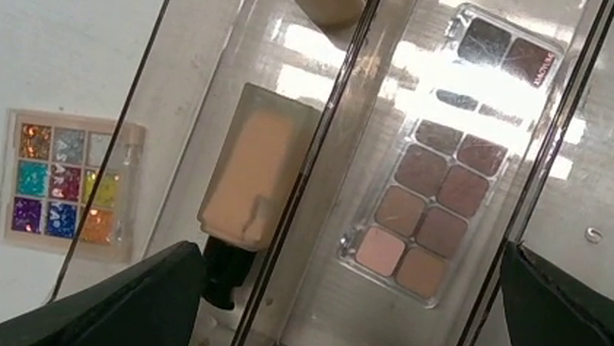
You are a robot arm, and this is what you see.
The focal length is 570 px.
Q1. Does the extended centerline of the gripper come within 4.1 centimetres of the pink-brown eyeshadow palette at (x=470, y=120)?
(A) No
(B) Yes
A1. A

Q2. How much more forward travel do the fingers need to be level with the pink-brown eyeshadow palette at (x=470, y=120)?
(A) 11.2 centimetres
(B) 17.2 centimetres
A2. A

